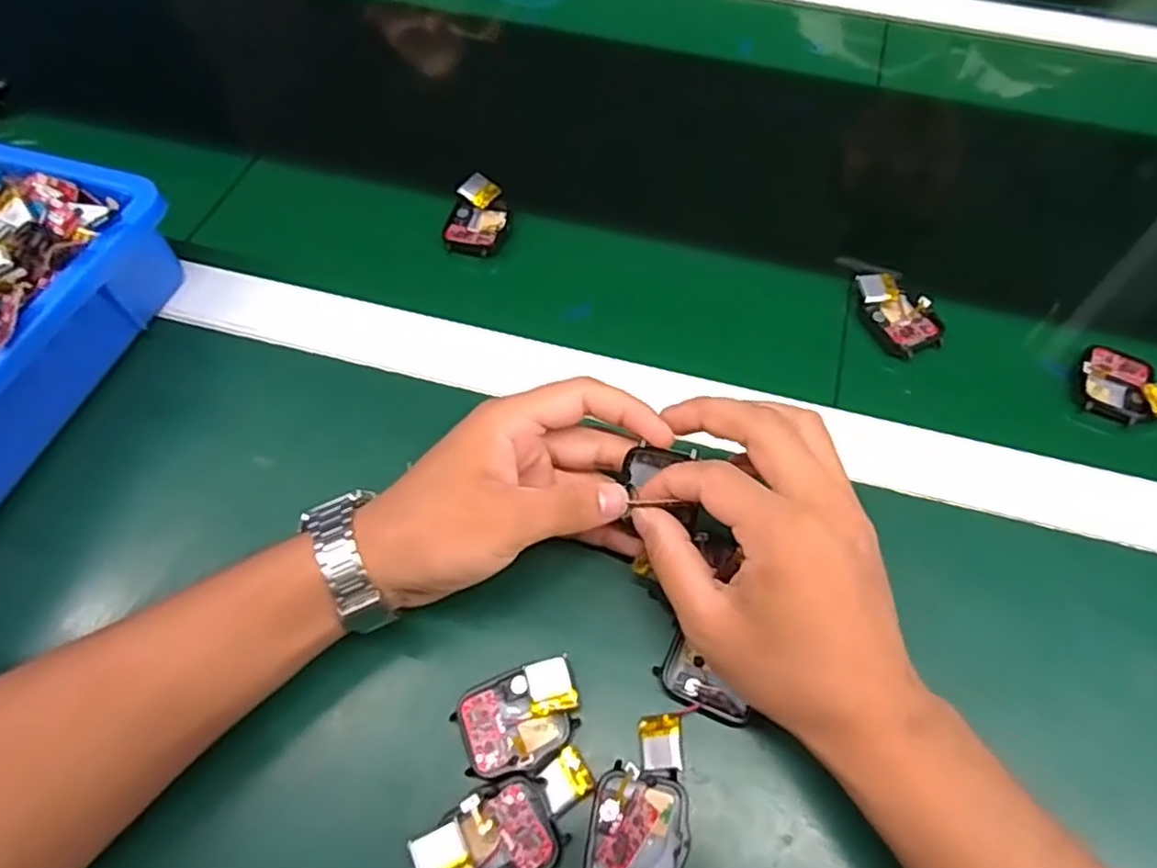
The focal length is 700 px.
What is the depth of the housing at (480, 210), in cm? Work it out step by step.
Edges: (485, 176), (459, 253)
Physical size ~ 5.2 cm
Size in the image = sqrt((485 - 459)**2 + (253 - 176)**2) = 81 px
Distance = focal length * physical size / size in the image = 700 * 5.2 / 81 = 44.9 cm
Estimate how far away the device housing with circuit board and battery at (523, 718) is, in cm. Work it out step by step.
Edges: (461, 736), (580, 702)
Physical size ~ 5.2 cm
Size in the image = sqrt((580 - 461)**2 + (736 - 702)**2) = 124 px
Distance = focal length * physical size / size in the image = 700 * 5.2 / 124 = 29.4 cm
